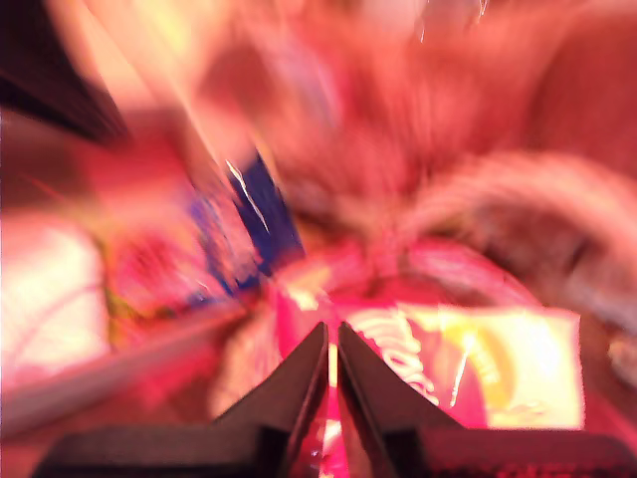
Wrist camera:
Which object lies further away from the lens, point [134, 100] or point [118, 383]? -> point [134, 100]
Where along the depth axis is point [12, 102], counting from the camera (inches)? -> 8.1
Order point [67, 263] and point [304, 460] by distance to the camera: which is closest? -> point [304, 460]
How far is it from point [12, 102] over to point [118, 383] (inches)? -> 7.4
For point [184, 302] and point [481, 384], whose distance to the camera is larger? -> point [184, 302]
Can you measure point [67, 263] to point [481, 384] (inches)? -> 12.2
